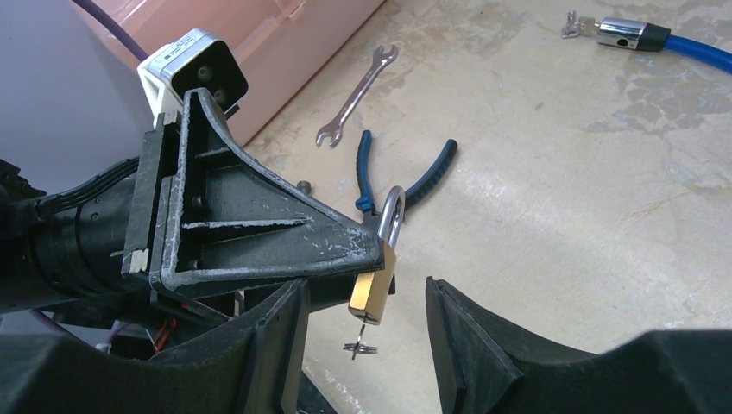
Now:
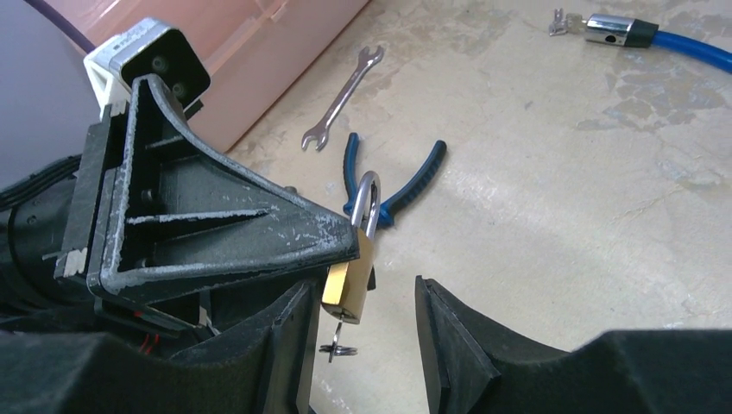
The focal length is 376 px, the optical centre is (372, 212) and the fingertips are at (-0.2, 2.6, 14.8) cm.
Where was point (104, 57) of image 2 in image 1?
[155, 66]
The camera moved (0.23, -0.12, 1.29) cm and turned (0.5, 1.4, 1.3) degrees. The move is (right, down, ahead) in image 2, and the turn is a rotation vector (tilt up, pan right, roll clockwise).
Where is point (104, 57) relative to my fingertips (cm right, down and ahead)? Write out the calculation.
Match in image 1: (155, 66)
Lens distortion: too large to triangulate
Estimated depth ≈ 18.5 cm
Right of the camera ≈ -13.4 cm
Down from the camera ≈ -7.7 cm
Offset = (right, down, depth) - fingertips = (-13.4, -7.7, 18.5) - (-0.2, 2.6, 14.8) = (-13.2, -10.3, 3.7) cm
Is that point where the fingertips would close? no
